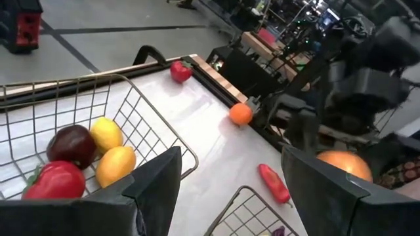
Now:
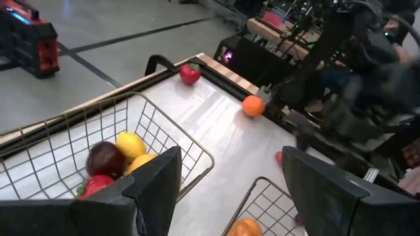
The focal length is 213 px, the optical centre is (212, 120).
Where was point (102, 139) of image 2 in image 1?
[73, 122]
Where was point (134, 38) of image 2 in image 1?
[125, 31]
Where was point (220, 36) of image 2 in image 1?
[213, 45]
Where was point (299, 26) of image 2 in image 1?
[290, 47]
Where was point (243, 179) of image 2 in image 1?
[222, 188]
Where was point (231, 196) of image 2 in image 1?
[208, 204]
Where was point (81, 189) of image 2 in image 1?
[35, 175]
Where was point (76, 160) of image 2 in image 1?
[37, 141]
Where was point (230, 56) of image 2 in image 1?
[220, 65]
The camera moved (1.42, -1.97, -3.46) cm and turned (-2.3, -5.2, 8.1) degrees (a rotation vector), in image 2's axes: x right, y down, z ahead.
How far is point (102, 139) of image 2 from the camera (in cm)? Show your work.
Match in image 1: (73, 122)
Lens distortion: small
Corrected for the turn = (73, 122) rotated by (2.3, 5.2, -8.1) degrees = (100, 131)
Shift in y = 131 - 139 = -8 px, too small to triangulate
Depth ≈ 44.7 cm
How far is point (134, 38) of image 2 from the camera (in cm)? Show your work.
Match in image 1: (125, 31)
Lens distortion: small
Corrected for the turn = (125, 31) rotated by (2.3, 5.2, -8.1) degrees = (134, 36)
Shift in y = 36 - 38 = -2 px, too small to triangulate
Depth ≈ 279.0 cm
